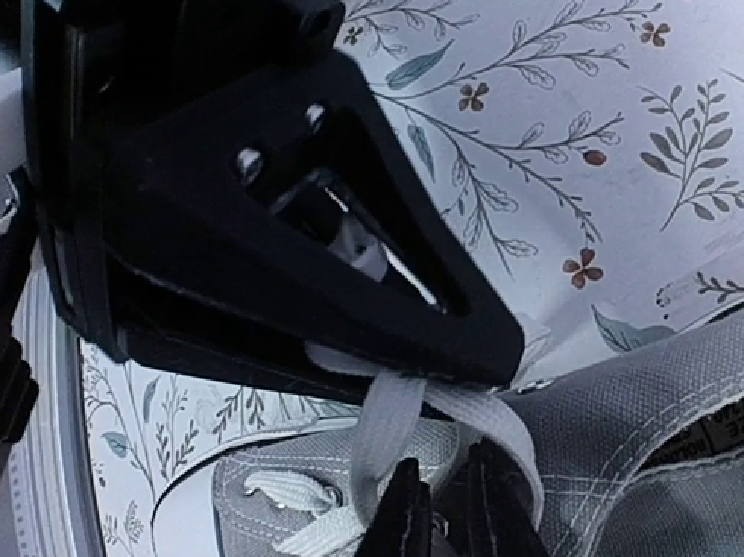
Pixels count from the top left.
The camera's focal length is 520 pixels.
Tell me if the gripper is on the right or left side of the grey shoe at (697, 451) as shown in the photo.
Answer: left
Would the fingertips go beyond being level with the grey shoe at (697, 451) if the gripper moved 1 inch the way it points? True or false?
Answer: true
